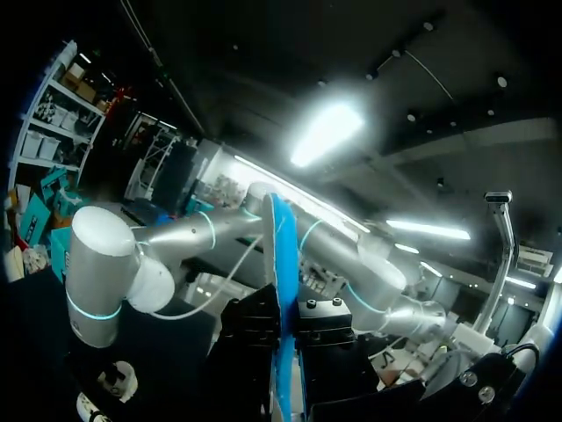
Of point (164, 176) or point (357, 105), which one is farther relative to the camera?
point (357, 105)

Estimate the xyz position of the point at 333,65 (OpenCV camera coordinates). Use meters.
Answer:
(0.588, -1.907, 1.711)

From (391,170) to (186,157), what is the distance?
3.338 metres

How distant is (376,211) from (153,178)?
642.6 centimetres

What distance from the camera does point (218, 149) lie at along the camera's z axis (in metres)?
6.027

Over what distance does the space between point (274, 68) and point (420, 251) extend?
291.90 inches

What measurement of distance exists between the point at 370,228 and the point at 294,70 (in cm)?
576.1

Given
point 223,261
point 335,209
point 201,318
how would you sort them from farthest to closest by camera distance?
point 335,209
point 223,261
point 201,318

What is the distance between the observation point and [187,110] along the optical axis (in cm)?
395.5

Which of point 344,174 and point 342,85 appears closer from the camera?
point 342,85

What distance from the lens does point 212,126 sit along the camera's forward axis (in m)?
4.893

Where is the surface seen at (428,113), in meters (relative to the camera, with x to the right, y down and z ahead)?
(1.815, -1.311, 1.564)

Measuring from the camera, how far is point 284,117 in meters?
3.445

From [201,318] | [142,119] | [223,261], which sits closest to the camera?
[201,318]

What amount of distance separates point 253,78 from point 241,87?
22.66 inches

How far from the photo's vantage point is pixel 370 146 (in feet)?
9.585

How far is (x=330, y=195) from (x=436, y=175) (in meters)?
3.703

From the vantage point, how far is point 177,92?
311.4 centimetres

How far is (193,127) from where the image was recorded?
512.4 centimetres

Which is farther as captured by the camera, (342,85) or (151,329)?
(342,85)

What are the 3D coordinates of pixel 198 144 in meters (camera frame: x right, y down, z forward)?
(-3.208, -2.610, 5.819)

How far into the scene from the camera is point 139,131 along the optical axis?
3.148 meters

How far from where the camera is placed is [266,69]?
7.193 feet
